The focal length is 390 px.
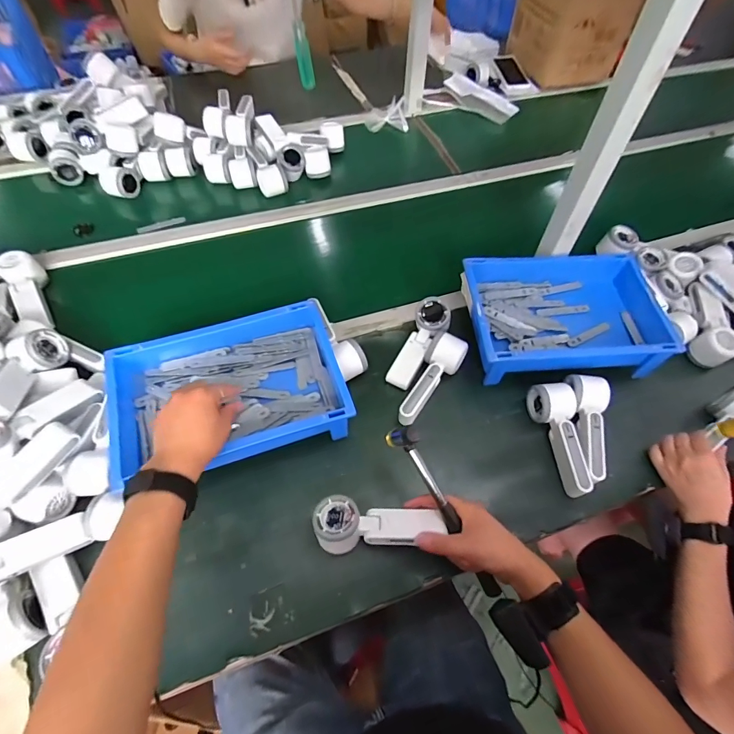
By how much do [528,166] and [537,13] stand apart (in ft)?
2.79

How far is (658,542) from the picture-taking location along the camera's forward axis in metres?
0.51

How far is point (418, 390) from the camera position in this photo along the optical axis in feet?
1.94

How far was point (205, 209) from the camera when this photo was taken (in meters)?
1.03

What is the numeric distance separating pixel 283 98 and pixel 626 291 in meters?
1.40

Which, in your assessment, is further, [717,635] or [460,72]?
[460,72]

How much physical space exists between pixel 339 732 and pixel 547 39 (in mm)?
1899

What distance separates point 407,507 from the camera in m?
0.51

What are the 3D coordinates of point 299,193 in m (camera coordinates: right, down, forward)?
(-0.160, -0.415, 0.979)

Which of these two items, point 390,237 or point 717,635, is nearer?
point 717,635

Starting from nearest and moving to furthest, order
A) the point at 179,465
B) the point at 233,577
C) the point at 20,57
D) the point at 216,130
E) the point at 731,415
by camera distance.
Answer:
the point at 179,465 → the point at 233,577 → the point at 731,415 → the point at 216,130 → the point at 20,57

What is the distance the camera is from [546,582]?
16.10 inches

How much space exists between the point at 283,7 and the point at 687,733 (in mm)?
1874

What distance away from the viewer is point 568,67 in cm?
135.3

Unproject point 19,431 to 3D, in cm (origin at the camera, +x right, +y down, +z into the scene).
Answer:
(-44.5, 8.4, 51.7)

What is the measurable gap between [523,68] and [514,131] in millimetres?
289

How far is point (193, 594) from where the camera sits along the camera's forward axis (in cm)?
47.9

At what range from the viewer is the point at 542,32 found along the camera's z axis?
1.35 metres

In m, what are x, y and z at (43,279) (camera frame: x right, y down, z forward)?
(-0.586, -0.156, 0.746)

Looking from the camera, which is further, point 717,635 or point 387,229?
point 387,229

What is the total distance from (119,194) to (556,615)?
1095mm

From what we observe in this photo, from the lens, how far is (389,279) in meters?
1.17

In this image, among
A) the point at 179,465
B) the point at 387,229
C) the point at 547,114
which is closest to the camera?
the point at 179,465
